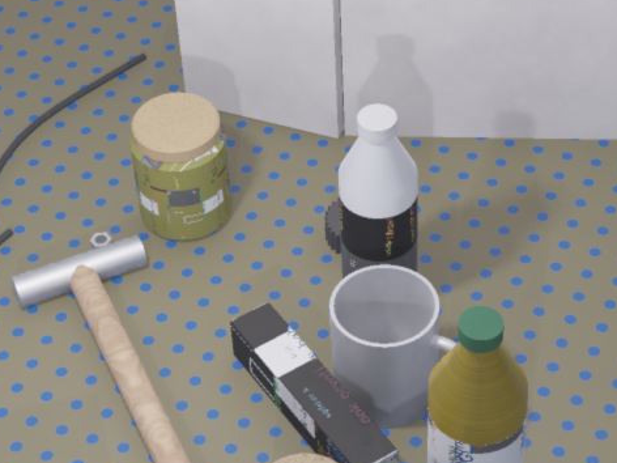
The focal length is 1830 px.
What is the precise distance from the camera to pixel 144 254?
1526 millimetres

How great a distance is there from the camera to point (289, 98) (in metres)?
1.626

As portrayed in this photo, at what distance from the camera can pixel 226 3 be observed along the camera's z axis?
1.573m

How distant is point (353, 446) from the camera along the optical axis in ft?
4.430

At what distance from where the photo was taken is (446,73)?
1.585 metres

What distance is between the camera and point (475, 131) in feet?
5.352

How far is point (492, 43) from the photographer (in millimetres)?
1557

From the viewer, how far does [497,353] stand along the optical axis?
121.1 centimetres

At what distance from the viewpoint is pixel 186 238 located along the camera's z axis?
155.3 centimetres
